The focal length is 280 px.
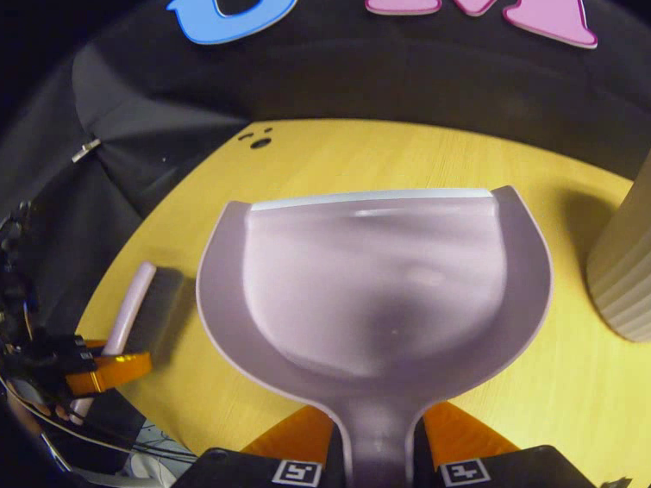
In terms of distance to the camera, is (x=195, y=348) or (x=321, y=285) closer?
(x=321, y=285)

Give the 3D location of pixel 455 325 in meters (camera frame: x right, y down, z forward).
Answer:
(0.071, 0.051, 0.134)

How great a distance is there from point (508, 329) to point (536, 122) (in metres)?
0.407

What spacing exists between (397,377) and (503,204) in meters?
0.142

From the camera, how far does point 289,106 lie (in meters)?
0.489

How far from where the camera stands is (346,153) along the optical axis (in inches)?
15.66

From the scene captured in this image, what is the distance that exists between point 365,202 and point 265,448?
16.7 cm

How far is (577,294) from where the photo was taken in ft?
0.608

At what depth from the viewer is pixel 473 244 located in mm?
154

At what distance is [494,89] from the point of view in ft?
0.929

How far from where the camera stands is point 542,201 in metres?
0.270

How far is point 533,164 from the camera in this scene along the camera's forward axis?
1.047 ft

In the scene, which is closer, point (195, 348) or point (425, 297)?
point (425, 297)

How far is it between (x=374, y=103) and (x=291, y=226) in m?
0.362

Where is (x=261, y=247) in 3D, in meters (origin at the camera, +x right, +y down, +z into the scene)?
(-0.044, 0.002, 0.187)

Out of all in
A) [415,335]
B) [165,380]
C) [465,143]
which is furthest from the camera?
[465,143]

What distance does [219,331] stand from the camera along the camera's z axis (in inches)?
4.96

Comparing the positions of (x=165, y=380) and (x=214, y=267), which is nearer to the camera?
(x=214, y=267)

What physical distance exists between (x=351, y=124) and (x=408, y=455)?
1.699 feet

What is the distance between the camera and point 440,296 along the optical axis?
14.5 cm

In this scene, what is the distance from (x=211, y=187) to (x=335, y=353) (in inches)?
15.17

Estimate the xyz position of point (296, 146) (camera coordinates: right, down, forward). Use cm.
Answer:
(-5.6, -18.9, 44.5)

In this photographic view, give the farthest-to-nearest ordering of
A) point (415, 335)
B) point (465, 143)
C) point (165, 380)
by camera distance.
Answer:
point (465, 143) > point (165, 380) > point (415, 335)
